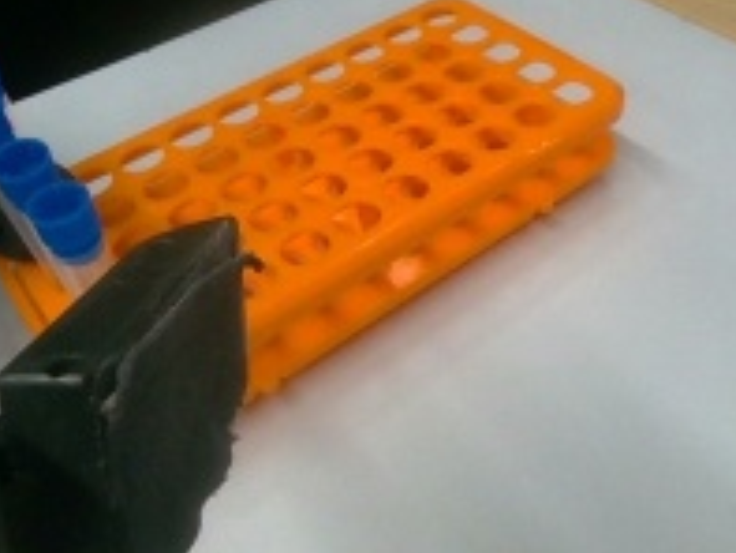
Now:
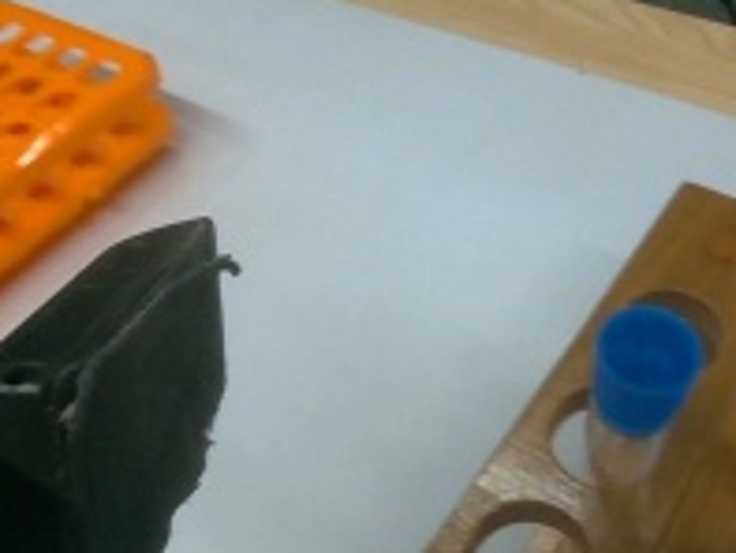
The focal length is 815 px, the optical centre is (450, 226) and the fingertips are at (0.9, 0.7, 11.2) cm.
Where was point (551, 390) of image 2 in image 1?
out of view
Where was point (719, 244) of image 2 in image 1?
out of view
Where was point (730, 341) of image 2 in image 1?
out of view
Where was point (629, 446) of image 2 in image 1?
out of view
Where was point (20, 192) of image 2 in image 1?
[493, 195]
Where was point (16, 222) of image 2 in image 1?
[477, 221]
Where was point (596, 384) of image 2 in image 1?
out of view
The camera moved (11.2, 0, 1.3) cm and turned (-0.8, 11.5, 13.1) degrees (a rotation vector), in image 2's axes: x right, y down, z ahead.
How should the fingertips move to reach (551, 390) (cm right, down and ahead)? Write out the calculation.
In image 1: out of view, so can't triangulate
Depth by eye ~ 16.8 cm
Right of the camera = (x - centre x) * depth / focal length = (551 - 450) * 16.8 / 815 = 2.1 cm
Down from the camera = (y - centre y) * depth / focal length = (390 - 226) * 16.8 / 815 = 3.4 cm
From the fingertips = (right, down, depth) - fingertips = (2.1, 3.4, 16.8) - (0.9, 0.7, 11.2) = (1.2, 2.7, 5.6) cm
Would the fingertips close on that exact spot? no
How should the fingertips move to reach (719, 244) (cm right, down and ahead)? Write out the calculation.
In image 1: out of view, so can't triangulate
Depth by eye ~ 19.1 cm
Right of the camera = (x - centre x) * depth / focal length = (719 - 450) * 19.1 / 815 = 6.3 cm
Down from the camera = (y - centre y) * depth / focal length = (244 - 226) * 19.1 / 815 = 0.4 cm
From the fingertips = (right, down, depth) - fingertips = (6.3, 0.4, 19.1) - (0.9, 0.7, 11.2) = (5.4, -0.3, 7.9) cm
Would the fingertips close on that exact spot? no
